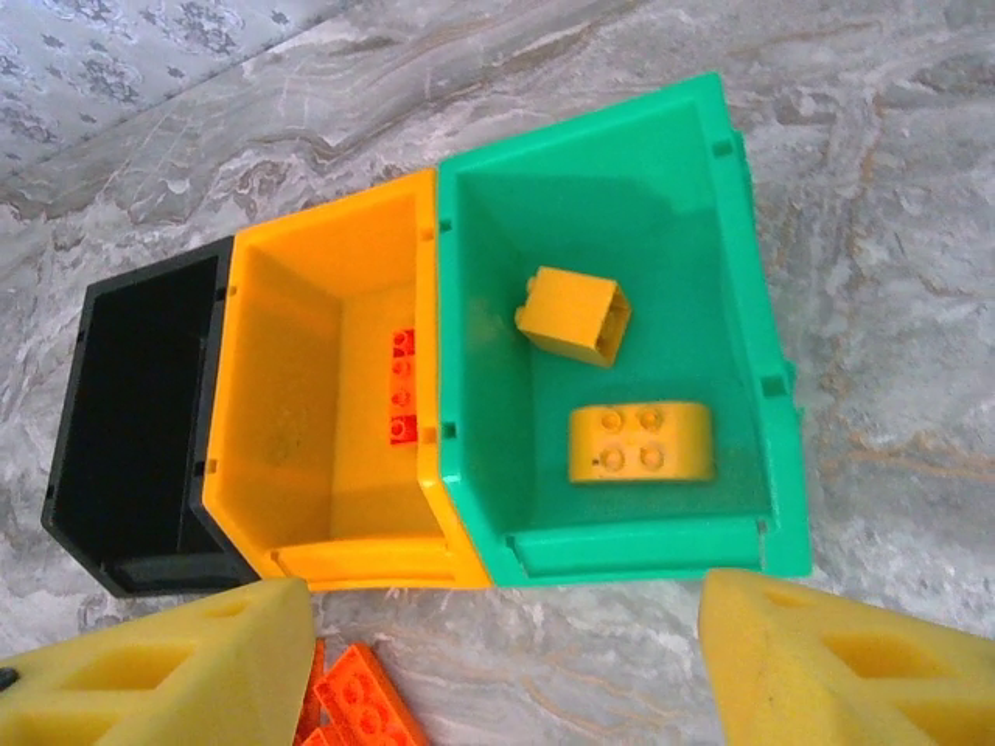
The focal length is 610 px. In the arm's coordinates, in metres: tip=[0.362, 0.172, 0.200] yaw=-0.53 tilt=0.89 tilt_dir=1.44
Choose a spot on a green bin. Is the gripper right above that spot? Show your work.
Green bin: pixel (684, 202)
Spot straight below the gripper: (701, 598)
Offset right in the picture ~ 0.018 m (measured in the arm's xy plane; from this camera angle, the point appears left of the landing spot)
Offset up in the picture ~ 0.173 m
Picture right, in the arm's axes = (cos(yaw), sin(yaw)) = (cos(-0.53), sin(-0.53)) = (0.863, -0.506)
Picture up, in the arm's axes = (-sin(yaw), cos(yaw)) = (0.506, 0.863)
Move = offset right * picture right + offset up * picture up = 0.018 * (0.863, -0.506) + 0.173 * (0.506, 0.863) = (0.103, 0.140) m
New position = tip + move = (0.362, 0.172) + (0.103, 0.140) = (0.465, 0.312) m
Distance to move = sqrt(0.103**2 + 0.140**2) = 0.174 m
Lined up (within 0.02 m)? 0.174 >= 0.02, so no
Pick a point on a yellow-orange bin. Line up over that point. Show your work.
Yellow-orange bin: pixel (296, 420)
Spot straight below the gripper: (701, 598)
Offset right in the picture ~ -0.187 m
Offset up in the picture ~ 0.092 m
Picture right, in the arm's axes = (cos(yaw), sin(yaw)) = (cos(-0.53), sin(-0.53)) = (0.863, -0.506)
Picture up, in the arm's axes = (-sin(yaw), cos(yaw)) = (0.506, 0.863)
Move = offset right * picture right + offset up * picture up = -0.187 * (0.863, -0.506) + 0.092 * (0.506, 0.863) = (-0.115, 0.174) m
New position = tip + move = (0.362, 0.172) + (-0.115, 0.174) = (0.247, 0.346) m
Distance to move = sqrt((-0.115)**2 + 0.174**2) = 0.209 m
Lined up before the move (within 0.02 m)? 0.209 >= 0.02, so no
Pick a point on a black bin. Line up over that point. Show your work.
Black bin: pixel (95, 420)
Spot straight below the gripper: (701, 598)
Offset right in the picture ~ -0.308 m
Offset up in the picture ~ 0.101 m
Picture right, in the arm's axes = (cos(yaw), sin(yaw)) = (cos(-0.53), sin(-0.53)) = (0.863, -0.506)
Picture up, in the arm's axes = (-sin(yaw), cos(yaw)) = (0.506, 0.863)
Move = offset right * picture right + offset up * picture up = -0.308 * (0.863, -0.506) + 0.101 * (0.506, 0.863) = (-0.215, 0.243) m
New position = tip + move = (0.362, 0.172) + (-0.215, 0.243) = (0.147, 0.415) m
Distance to move = sqrt((-0.215)**2 + 0.243**2) = 0.324 m
Lined up before the move (within 0.02 m)? 0.324 >= 0.02, so no
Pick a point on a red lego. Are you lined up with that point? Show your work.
Red lego: pixel (401, 387)
Spot straight below the gripper: (701, 598)
Offset right in the picture ~ -0.131 m
Offset up in the picture ~ 0.104 m
Picture right, in the arm's axes = (cos(yaw), sin(yaw)) = (cos(-0.53), sin(-0.53)) = (0.863, -0.506)
Picture up, in the arm's axes = (-sin(yaw), cos(yaw)) = (0.506, 0.863)
Move = offset right * picture right + offset up * picture up = -0.131 * (0.863, -0.506) + 0.104 * (0.506, 0.863) = (-0.060, 0.156) m
New position = tip + move = (0.362, 0.172) + (-0.060, 0.156) = (0.302, 0.328) m
Distance to move = sqrt((-0.060)**2 + 0.156**2) = 0.167 m
Lined up (within 0.02 m)? 0.167 >= 0.02, so no
